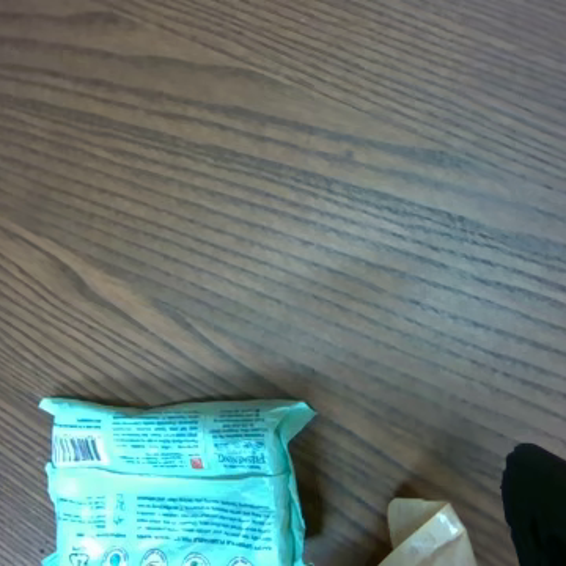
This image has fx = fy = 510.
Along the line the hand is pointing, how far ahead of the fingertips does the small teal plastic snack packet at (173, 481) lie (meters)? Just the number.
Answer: 0.086
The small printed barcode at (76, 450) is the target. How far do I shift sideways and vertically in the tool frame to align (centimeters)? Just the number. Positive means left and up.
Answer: (8.3, -9.2)
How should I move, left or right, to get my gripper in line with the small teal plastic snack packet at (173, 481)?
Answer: left
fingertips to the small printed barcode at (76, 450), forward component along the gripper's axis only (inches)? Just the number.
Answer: 4.0
